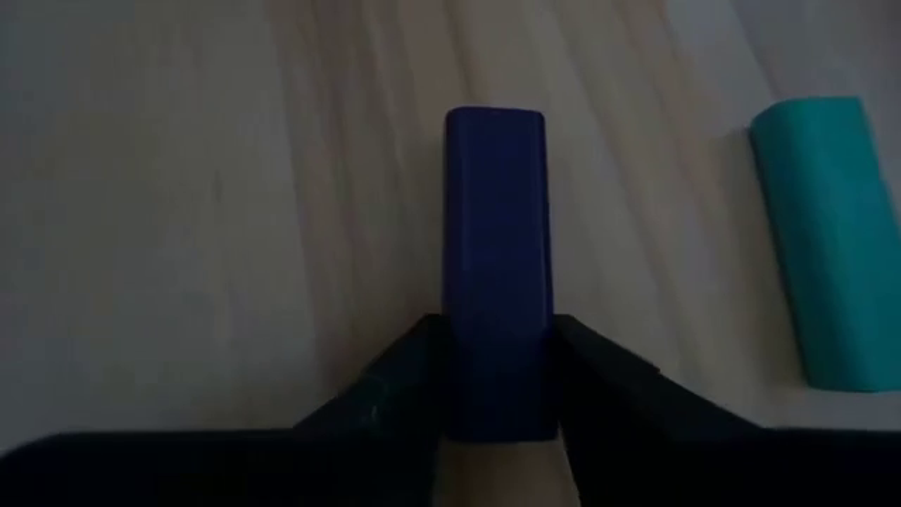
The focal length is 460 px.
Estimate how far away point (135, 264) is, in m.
0.094
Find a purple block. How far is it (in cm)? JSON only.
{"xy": [497, 282], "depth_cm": 9.5}
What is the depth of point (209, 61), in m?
0.103
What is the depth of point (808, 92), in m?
0.124
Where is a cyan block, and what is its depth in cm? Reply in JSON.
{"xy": [831, 238], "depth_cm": 10.4}
